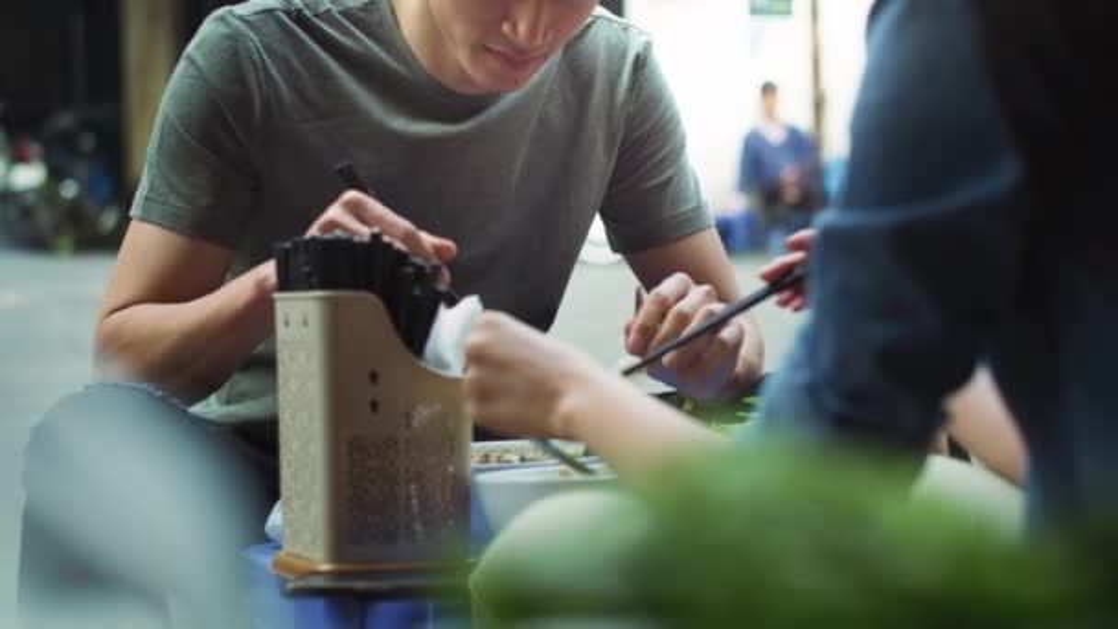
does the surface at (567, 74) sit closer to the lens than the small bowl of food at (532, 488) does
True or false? false
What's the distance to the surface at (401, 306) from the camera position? 1.94 m
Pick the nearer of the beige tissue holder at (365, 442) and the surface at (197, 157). the beige tissue holder at (365, 442)
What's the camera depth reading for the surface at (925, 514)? 0.92 m
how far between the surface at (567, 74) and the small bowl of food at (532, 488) 0.84 m
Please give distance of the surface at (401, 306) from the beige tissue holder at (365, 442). 0.10 m
